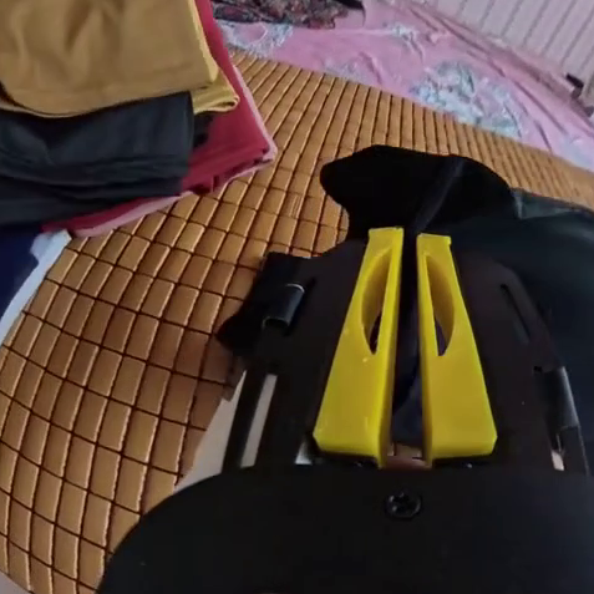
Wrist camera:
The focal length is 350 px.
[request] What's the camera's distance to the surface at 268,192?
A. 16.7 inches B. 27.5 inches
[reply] A. 16.7 inches
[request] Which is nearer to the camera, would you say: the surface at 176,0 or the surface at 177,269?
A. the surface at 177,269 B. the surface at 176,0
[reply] B. the surface at 176,0
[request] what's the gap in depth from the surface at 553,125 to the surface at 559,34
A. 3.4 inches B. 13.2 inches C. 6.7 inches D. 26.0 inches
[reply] B. 13.2 inches
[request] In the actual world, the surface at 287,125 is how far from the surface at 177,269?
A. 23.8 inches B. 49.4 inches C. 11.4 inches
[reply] C. 11.4 inches
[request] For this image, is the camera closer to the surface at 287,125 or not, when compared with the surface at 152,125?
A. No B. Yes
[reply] A. No
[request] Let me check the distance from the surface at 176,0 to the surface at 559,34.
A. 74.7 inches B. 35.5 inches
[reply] A. 74.7 inches
